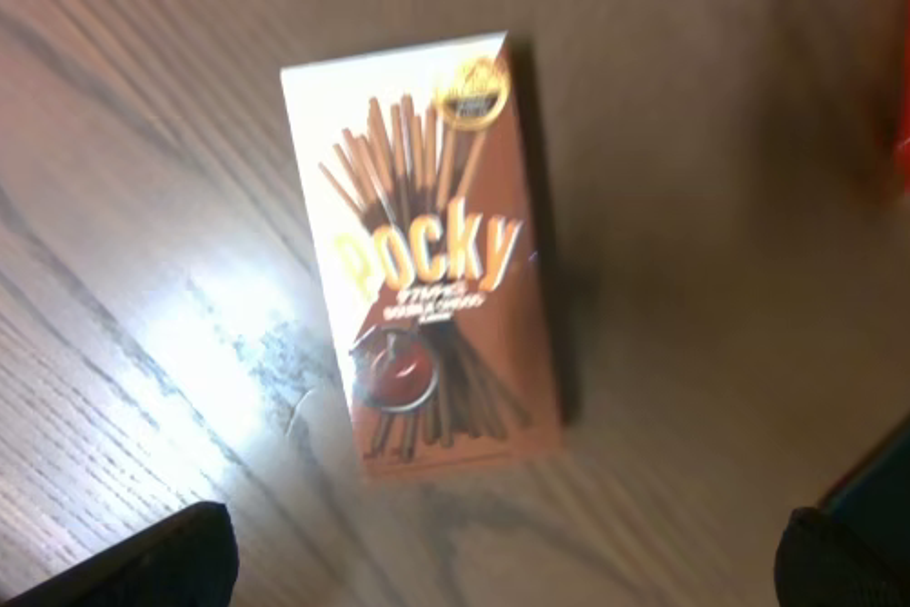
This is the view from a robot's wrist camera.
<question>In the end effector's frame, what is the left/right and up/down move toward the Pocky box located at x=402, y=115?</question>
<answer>3.3 centimeters to the left and 5.0 centimeters up</answer>
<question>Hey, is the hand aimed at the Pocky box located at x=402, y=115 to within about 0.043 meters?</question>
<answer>nope</answer>
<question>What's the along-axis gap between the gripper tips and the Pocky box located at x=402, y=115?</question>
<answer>13.6 centimeters</answer>
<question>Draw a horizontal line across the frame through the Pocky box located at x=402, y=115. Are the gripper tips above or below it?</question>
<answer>below</answer>
